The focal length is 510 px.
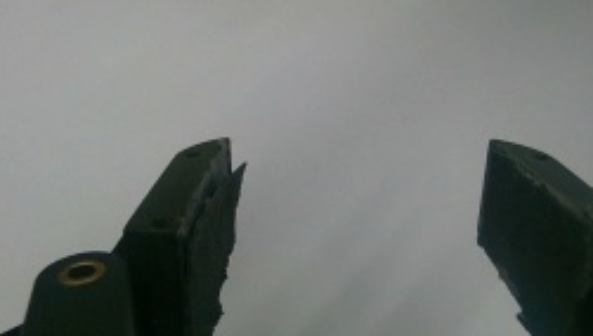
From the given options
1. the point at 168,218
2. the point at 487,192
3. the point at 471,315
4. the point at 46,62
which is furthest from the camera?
the point at 46,62

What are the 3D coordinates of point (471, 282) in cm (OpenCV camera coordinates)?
(6.2, 4.0, 18.0)

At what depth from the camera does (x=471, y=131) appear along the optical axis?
214 mm

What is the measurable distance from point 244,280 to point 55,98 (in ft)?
0.390

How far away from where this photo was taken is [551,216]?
0.256ft

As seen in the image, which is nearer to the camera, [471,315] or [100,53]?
[471,315]

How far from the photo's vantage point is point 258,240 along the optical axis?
0.621 feet

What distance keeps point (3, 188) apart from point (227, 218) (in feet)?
0.468

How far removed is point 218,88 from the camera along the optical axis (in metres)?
0.227

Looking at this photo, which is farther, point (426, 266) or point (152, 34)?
point (152, 34)

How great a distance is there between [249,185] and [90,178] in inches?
2.44

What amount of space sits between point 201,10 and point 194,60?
0.033 m

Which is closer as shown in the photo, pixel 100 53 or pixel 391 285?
pixel 391 285

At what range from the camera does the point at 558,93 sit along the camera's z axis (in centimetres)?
22.4

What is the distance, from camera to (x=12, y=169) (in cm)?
20.5

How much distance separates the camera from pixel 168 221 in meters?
0.075

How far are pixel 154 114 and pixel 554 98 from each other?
0.575ft

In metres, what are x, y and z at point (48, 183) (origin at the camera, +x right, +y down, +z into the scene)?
(-0.096, 0.006, 0.202)

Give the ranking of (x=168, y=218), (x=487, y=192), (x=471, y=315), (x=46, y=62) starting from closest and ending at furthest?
(x=168, y=218), (x=487, y=192), (x=471, y=315), (x=46, y=62)

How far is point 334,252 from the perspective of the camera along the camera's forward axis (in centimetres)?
18.7

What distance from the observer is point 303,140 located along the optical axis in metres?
0.212

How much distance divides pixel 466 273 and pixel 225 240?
11.5cm

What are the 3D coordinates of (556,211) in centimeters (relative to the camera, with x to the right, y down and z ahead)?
(4.0, 0.7, 7.7)
